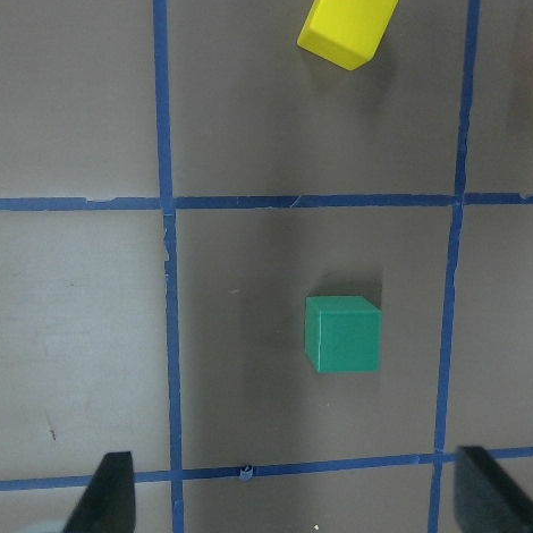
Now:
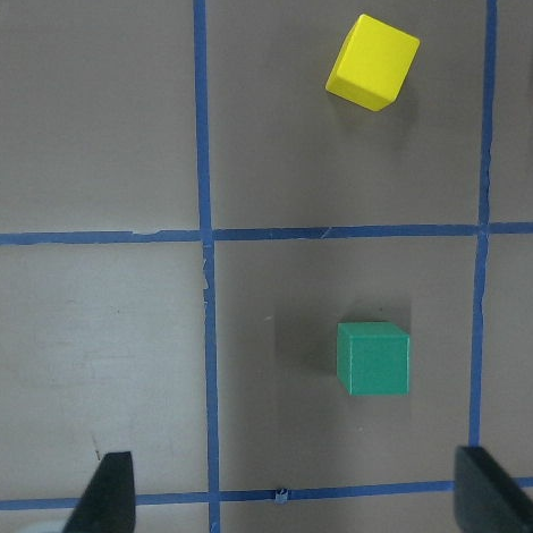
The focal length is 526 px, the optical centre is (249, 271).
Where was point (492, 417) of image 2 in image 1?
[460, 392]
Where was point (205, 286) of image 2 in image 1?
[166, 258]
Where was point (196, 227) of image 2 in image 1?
[156, 194]
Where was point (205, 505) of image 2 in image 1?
[167, 483]
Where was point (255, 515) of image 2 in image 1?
[219, 492]
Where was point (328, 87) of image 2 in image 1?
[300, 42]
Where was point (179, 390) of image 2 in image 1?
[139, 367]
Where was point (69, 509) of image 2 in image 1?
[24, 491]
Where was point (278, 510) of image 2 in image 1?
[243, 487]
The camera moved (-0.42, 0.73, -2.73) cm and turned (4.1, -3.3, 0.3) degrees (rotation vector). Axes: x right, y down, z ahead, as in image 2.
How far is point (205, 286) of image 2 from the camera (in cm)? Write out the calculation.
In image 1: (166, 258)
Lens distortion: small
Without the rotation = (166, 258) rotated by (-4.1, 3.3, -0.3) degrees = (197, 296)
Shift in y = 296 - 286 = 10 px
Pixels from centre = 296 - 271 = 25 px
Depth = (focal length * move down - pixels from centre * move ahead) / shift = (526 * 0.73 - 25 * (-2.73)) / 10 = (383.98 - (-68.25)) / 10 = 452.23 / 10 = 45.2 cm
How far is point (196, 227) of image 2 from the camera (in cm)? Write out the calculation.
In image 1: (156, 194)
Lens distortion: small
Without the rotation = (156, 194) rotated by (-4.1, 3.3, -0.3) degrees = (187, 233)
Shift in x = 187 - 196 = -9 px, too small to triangulate
Depth by eye ≈ 44.8 cm
